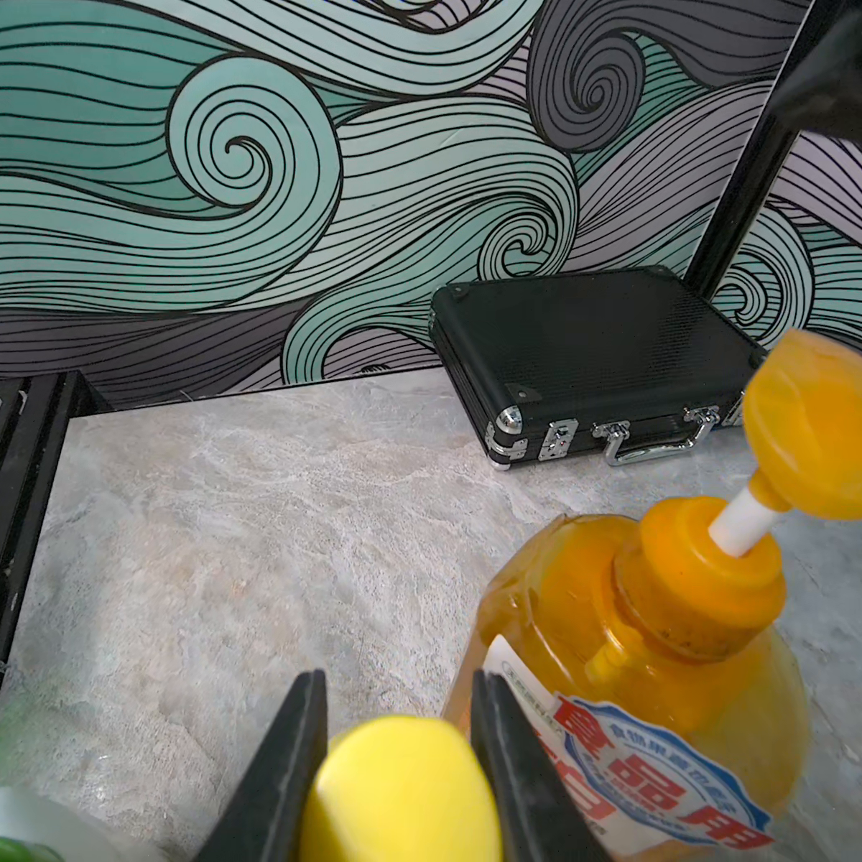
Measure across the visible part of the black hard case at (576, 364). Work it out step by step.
Actual size ≈ 30.3 cm
Endpoints: (450, 378), (757, 344)
Size in the image = √((757 - 450)² + (378 - 344)²) = 309 px
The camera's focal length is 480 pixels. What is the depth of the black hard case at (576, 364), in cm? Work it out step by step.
Depth = focal length × actual size / size in the image = 480 × 30.3 / 309 = 47.1 cm
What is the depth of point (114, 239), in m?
0.412
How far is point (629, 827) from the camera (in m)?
0.138
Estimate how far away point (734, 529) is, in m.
0.107
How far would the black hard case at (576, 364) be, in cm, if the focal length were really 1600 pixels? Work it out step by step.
Depth = focal length × actual size / size in the image = 1600 × 30.3 / 309 = 156.9 cm
